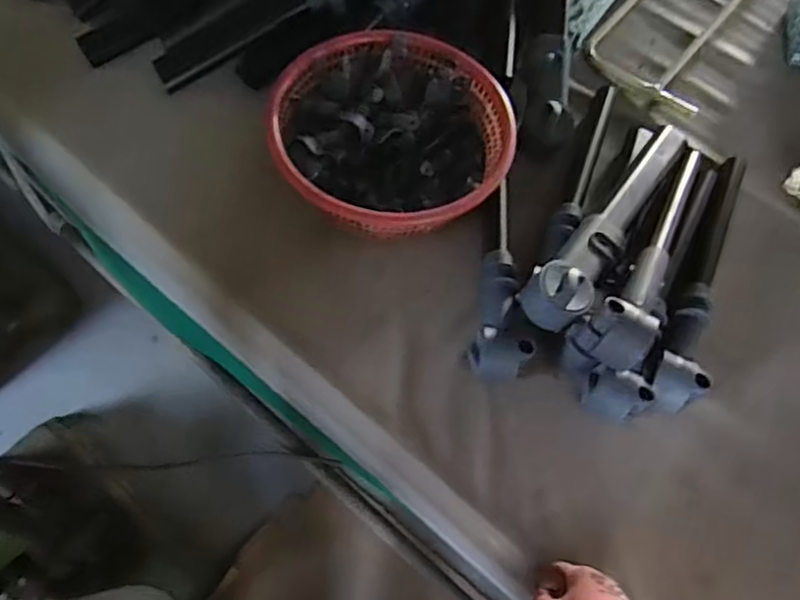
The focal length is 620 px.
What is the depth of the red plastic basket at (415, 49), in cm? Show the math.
Endpoints: (266, 133), (517, 133)
Real size ~ 32.7 cm
Size in the image = 517 - 266 = 251 px
Distance = focal length * real size / size in the image = 620 * 32.7 / 251 = 80.8 cm
